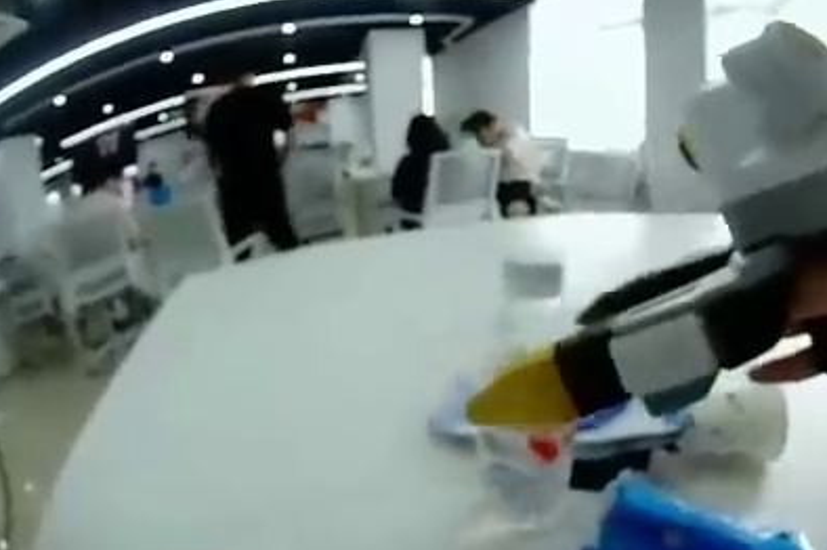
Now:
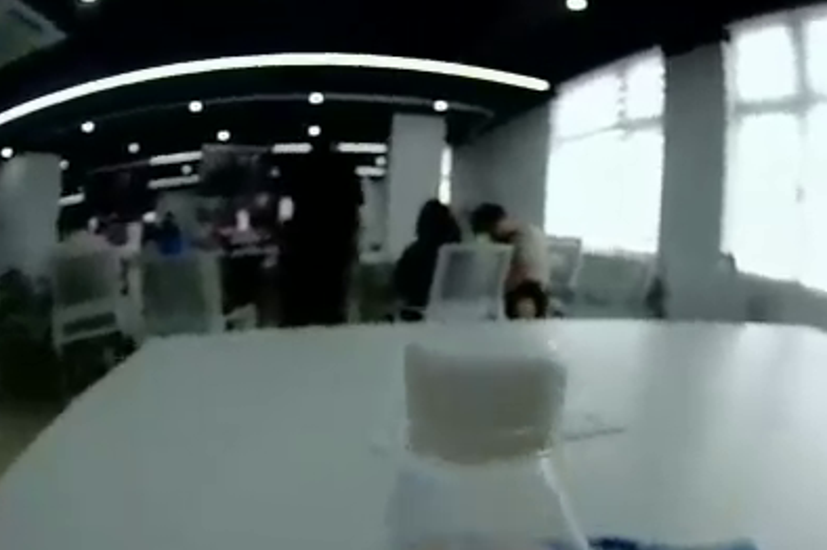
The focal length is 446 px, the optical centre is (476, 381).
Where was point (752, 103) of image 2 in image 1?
[732, 5]
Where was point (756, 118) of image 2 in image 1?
[737, 18]
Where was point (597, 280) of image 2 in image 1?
[585, 176]
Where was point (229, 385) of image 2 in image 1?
[271, 301]
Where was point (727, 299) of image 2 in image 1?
[713, 188]
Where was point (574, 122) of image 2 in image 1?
[553, 26]
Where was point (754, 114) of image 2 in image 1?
[735, 14]
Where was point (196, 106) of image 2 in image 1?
[166, 56]
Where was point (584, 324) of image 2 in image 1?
[575, 218]
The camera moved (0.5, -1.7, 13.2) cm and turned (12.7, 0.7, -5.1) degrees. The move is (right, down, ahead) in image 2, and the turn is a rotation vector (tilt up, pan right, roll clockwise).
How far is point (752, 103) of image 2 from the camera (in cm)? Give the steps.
Same point in image 1: (732, 5)
Lens distortion: too large to triangulate
Depth ~ 194.0 cm
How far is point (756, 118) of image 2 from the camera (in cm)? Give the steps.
Same point in image 1: (737, 18)
Lens distortion: too large to triangulate
Depth ~ 194.6 cm
